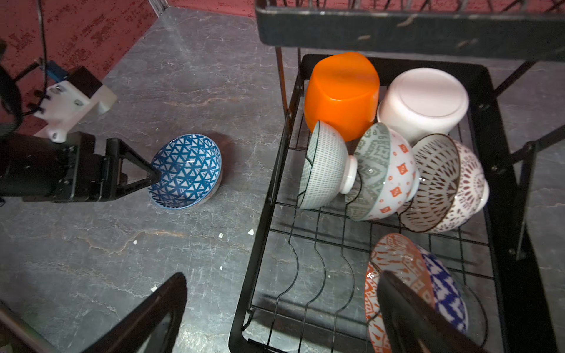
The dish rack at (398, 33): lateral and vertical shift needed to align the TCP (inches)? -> Move 2 inches right and 4 inches up.
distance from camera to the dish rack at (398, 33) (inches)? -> Its depth is about 4 inches.
